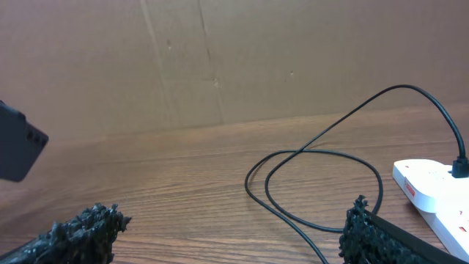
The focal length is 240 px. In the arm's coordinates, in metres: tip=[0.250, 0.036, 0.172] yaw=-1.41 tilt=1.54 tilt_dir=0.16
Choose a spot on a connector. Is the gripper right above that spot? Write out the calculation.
Connector: at (456, 171)
Spot straight below the gripper: below the image
Offset right in the image ≈ 0.223 m
Offset up in the image ≈ 0.140 m
Image right, in the arm's axes = (cos(yaw), sin(yaw)) = (cos(-1.41), sin(-1.41)) = (0.160, -0.987)
Image up, in the arm's axes = (-sin(yaw), cos(yaw)) = (0.987, 0.160)
Move = offset right × image right + offset up × image up = 0.223 × (0.160, -0.987) + 0.140 × (0.987, 0.160) = (0.174, -0.198) m
Target = tip + move = (0.250, 0.036) + (0.174, -0.198) = (0.424, -0.162) m
Distance to move = √(0.174² + (-0.198)²) = 0.264 m
Lined up (within 0.02 m)? 0.264 ≥ 0.02, so no
